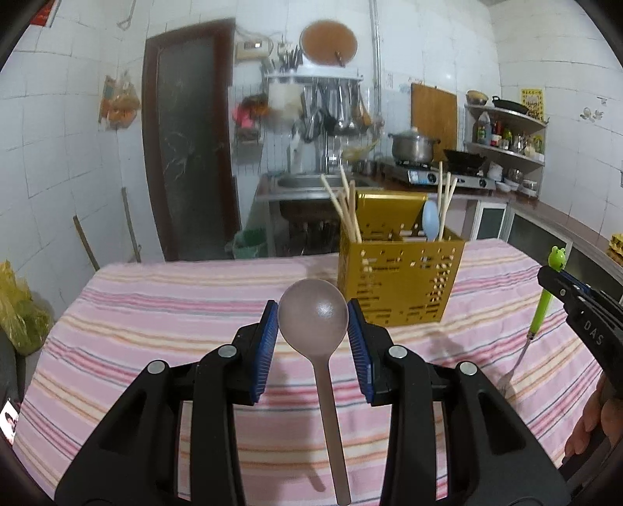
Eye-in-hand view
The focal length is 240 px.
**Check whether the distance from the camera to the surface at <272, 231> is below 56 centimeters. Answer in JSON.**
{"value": false}

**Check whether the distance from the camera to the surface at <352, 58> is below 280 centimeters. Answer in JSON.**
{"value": true}

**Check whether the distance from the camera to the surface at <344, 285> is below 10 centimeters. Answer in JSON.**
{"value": false}

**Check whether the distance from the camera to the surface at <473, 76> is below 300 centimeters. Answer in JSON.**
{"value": true}

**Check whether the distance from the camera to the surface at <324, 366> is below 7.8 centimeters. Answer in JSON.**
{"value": false}

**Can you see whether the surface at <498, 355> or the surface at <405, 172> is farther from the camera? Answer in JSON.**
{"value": "surface at <405, 172>"}

